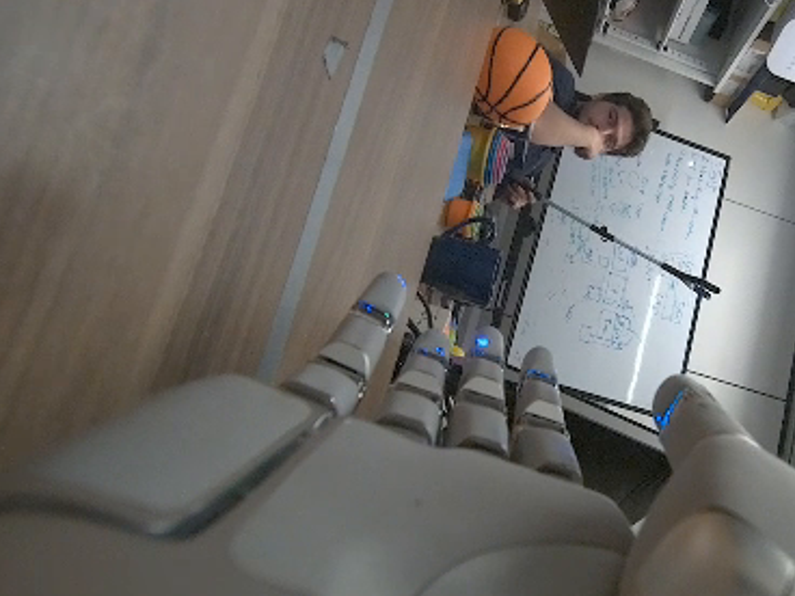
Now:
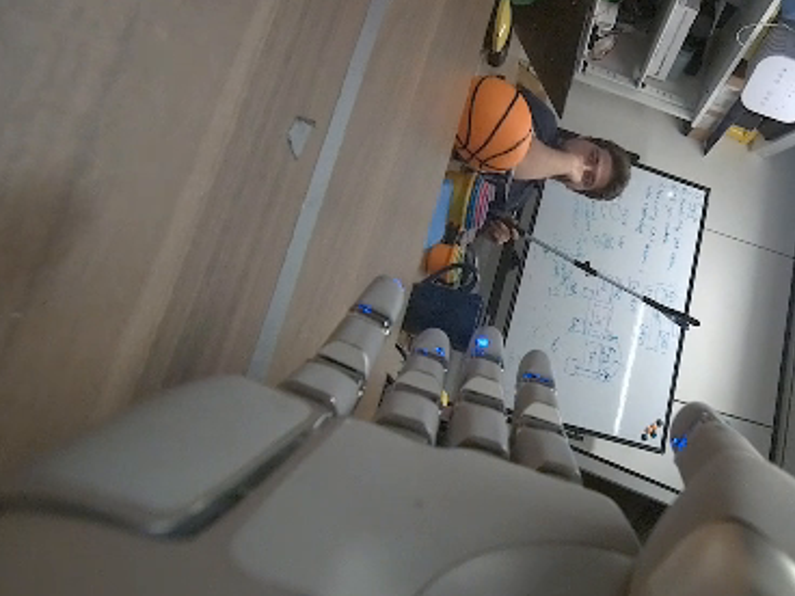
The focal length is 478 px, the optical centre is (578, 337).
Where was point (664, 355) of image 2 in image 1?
[678, 325]
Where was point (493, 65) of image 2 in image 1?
[513, 19]
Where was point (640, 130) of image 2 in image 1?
[661, 96]
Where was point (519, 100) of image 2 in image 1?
[539, 53]
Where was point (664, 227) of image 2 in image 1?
[682, 196]
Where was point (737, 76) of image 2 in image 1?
[763, 39]
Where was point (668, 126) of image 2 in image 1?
[690, 91]
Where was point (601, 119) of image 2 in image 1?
[621, 83]
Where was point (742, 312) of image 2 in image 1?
[759, 283]
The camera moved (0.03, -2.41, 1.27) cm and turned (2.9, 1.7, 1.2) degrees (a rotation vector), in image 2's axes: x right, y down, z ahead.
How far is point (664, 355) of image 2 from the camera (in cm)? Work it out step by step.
Same point in image 1: (678, 325)
Lens distortion: small
Without the rotation = (678, 325) rotated by (-2.9, -1.7, -1.2) degrees = (663, 347)
Disparity in y = 347 - 355 = -8 px, too small to triangulate
Estimated depth: about 214.0 cm
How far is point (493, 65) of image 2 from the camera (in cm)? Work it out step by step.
Same point in image 1: (513, 19)
Lens distortion: small, but non-square pixels can throw off triangulation
Estimated depth: about 78.1 cm
